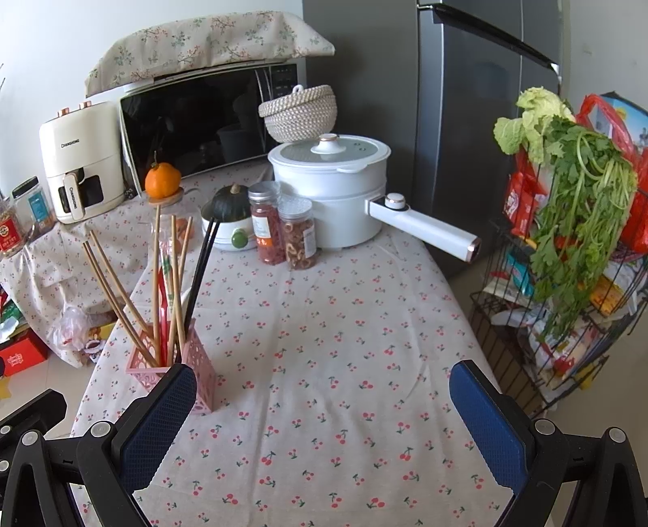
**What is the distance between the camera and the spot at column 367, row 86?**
About 28.1in.

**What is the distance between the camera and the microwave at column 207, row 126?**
About 24.7in.

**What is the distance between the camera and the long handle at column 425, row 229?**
About 18.1in.

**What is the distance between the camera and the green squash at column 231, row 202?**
About 22.6in.

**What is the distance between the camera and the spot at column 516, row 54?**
About 23.4in.

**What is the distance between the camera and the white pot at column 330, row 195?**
About 19.9in.

